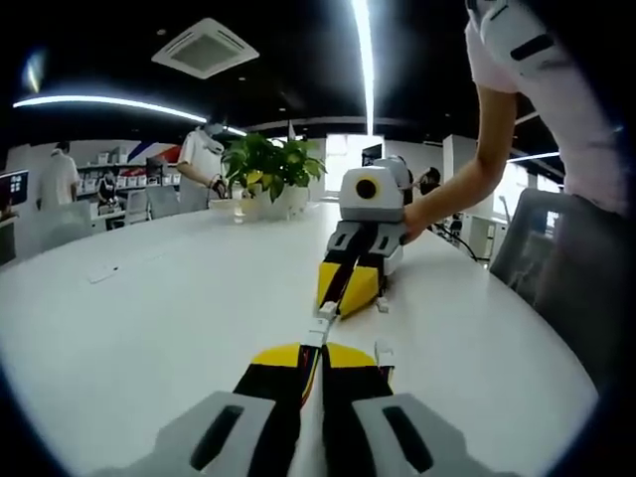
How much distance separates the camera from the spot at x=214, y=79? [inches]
97.1 inches
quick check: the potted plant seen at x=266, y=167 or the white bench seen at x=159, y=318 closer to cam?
The white bench
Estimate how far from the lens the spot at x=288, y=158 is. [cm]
65.1 centimeters
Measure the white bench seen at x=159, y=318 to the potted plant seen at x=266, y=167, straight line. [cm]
58.8 centimeters
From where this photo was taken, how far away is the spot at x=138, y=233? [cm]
50.3 centimeters
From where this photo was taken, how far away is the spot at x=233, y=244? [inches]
15.7 inches
